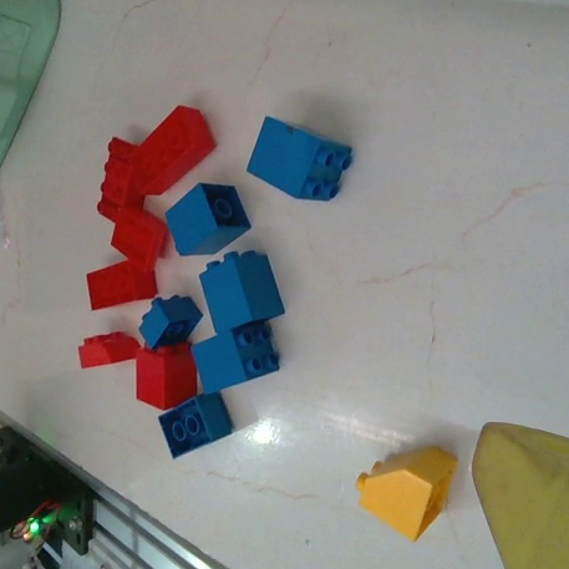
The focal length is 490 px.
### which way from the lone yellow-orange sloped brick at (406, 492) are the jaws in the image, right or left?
left

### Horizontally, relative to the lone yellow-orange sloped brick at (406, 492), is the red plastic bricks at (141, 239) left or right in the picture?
left

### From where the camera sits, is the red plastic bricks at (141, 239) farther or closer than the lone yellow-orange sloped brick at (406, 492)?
farther

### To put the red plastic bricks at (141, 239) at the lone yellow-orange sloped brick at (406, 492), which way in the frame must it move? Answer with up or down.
down

